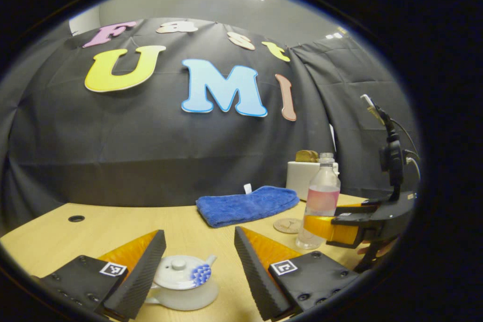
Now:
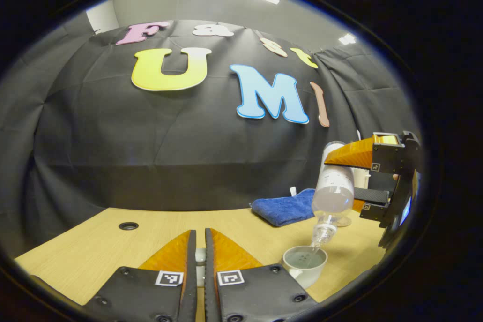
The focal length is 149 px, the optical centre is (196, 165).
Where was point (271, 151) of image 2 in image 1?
[219, 146]
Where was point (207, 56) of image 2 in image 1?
[160, 52]
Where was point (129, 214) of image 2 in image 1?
[79, 208]
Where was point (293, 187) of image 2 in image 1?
[247, 184]
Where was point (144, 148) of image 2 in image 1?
[91, 147]
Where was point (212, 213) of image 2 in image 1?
[156, 210]
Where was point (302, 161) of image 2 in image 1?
[258, 156]
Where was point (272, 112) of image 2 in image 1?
[222, 105]
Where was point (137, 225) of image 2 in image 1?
[84, 218]
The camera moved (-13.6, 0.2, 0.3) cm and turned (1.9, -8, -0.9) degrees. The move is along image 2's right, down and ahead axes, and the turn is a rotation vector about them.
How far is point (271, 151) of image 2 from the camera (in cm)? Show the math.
Same point in image 1: (219, 146)
Lens distortion: too large to triangulate
Depth by eye ≈ 55.3 cm
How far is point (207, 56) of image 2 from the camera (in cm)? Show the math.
Same point in image 1: (160, 52)
Lens distortion: too large to triangulate
Depth by eye ≈ 53.0 cm
